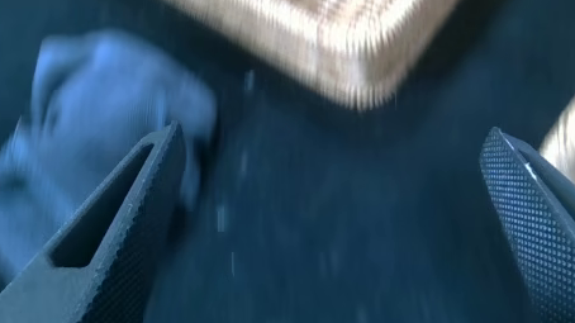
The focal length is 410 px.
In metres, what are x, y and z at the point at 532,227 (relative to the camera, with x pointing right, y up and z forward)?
(0.060, -0.016, 0.097)

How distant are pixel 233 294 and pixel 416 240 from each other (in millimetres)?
108

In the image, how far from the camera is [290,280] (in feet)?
0.76

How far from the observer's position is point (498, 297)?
0.20 metres

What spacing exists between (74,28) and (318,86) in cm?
20.7

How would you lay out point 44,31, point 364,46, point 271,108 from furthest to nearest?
point 44,31 → point 271,108 → point 364,46

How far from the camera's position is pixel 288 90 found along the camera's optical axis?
0.27 m

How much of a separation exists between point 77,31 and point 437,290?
31.7cm

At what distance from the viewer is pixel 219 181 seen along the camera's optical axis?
26.1 cm

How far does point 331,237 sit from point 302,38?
4.39 inches

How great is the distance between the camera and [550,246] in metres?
0.09

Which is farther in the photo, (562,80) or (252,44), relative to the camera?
(252,44)

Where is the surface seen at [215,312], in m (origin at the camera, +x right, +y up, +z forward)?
(-0.041, -0.086, 0.237)

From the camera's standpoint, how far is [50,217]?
0.21 metres

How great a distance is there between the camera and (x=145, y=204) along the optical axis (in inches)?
3.79

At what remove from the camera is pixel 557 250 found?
0.284ft

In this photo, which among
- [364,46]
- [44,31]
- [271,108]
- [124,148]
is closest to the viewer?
[364,46]

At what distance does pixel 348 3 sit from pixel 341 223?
0.14m

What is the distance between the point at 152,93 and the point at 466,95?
178 millimetres

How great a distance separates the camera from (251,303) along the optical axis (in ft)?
0.77

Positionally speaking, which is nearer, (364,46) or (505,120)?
(364,46)

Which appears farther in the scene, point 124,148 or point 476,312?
point 124,148

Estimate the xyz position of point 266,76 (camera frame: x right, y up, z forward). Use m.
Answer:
(-0.014, 0.056, 0.275)
